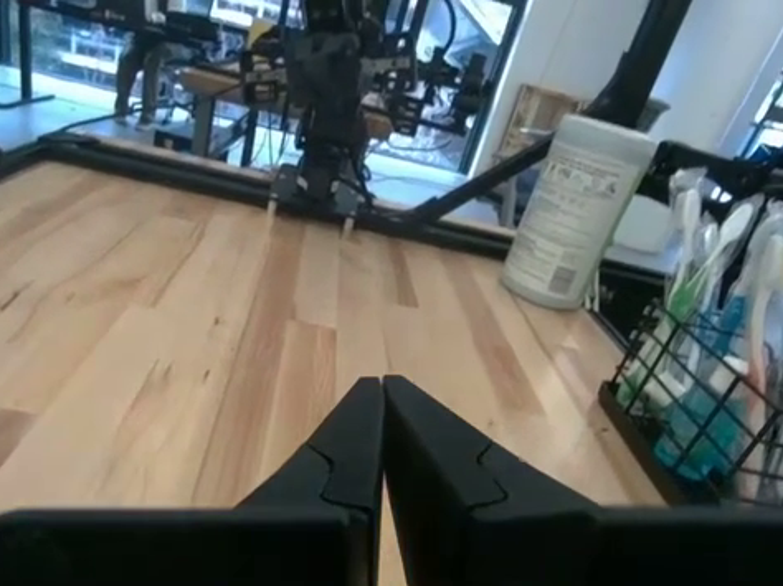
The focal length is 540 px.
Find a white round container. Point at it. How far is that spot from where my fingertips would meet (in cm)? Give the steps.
Where the fingertips would meet: pixel (386, 395), depth ≈ 11.0 cm
White round container: pixel (600, 157), depth ≈ 57.0 cm
Forward = object depth − fingertip depth = 57.0 − 11.0 = 46.0 cm
Right of the fingertips ≈ 27.2 cm
Down from the fingertips ≈ -17.4 cm
Straight-line distance = √(forward² + right² + down²) = √(46.0² + 27.2² + (-17.4)²) = 56.2 cm
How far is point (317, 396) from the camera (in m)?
0.390
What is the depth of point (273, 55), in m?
0.562
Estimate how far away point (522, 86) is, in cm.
469.7
